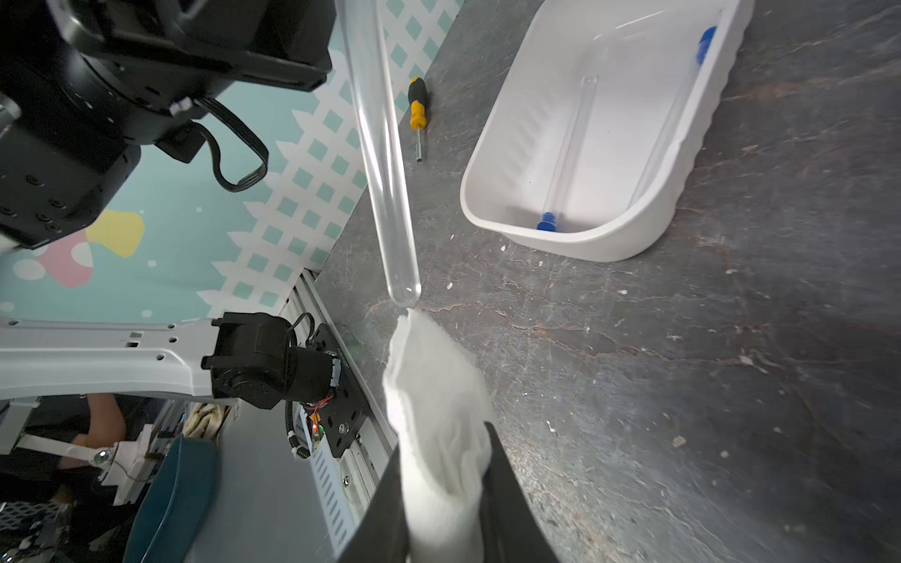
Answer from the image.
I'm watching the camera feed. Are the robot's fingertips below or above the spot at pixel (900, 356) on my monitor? The robot's fingertips appear below the spot at pixel (900, 356) in the shot.
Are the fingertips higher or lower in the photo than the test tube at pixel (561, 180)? In the photo, the fingertips appear lower than the test tube at pixel (561, 180).
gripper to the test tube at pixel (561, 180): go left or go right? Right, I think.
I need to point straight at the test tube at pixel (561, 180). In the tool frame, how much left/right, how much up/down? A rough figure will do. You'd move 11 centimeters to the right and 3 centimeters up.
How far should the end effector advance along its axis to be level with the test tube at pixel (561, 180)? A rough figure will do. Roughly 23 centimeters.
